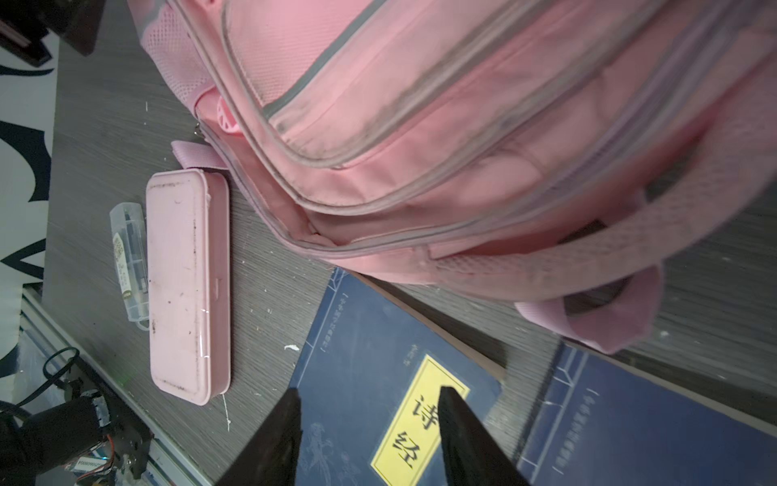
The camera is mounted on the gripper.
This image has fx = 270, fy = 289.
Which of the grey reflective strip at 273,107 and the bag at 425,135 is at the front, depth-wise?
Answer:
the bag
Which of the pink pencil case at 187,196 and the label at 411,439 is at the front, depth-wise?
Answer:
the label
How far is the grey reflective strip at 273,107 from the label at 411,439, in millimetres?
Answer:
216 mm
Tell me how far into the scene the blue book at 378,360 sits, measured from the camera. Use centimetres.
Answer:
19.1 cm
